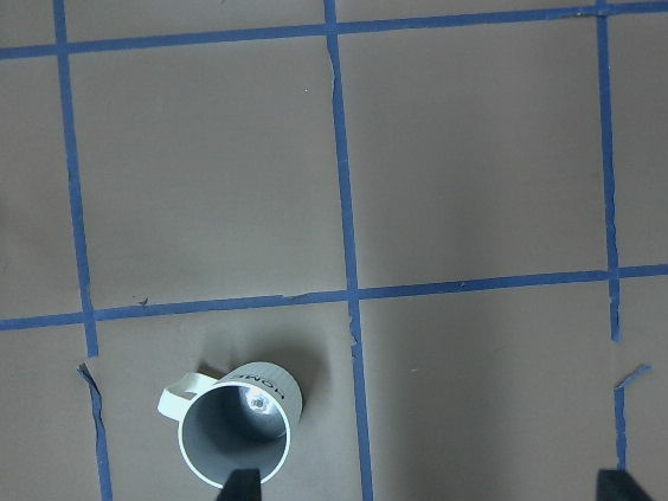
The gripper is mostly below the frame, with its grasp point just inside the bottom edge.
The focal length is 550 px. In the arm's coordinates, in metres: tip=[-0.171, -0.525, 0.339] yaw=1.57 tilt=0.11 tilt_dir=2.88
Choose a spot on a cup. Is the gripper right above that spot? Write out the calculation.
Cup: pixel (238, 419)
Going straight down, the gripper lands at: (388, 345)
Error right in the picture ≈ -0.138 m
Error up in the picture ≈ -0.065 m
Picture right, in the arm's axes = (cos(yaw), sin(yaw)) = (cos(1.57), sin(1.57)) = (0.001, 1.000)
Picture up, in the arm's axes = (-sin(yaw), cos(yaw)) = (-1.000, 0.001)
Move = error right × picture right + error up × picture up = -0.138 × (0.001, 1.000) + (-0.065) × (-1.000, 0.001) = (0.065, -0.138) m
Target = tip + move = (-0.171, -0.525) + (0.065, -0.138) = (-0.106, -0.663) m
Distance to move = √(0.065² + (-0.138)²) = 0.153 m
Lined up (within 0.02 m)? 0.153 ≥ 0.02, so no
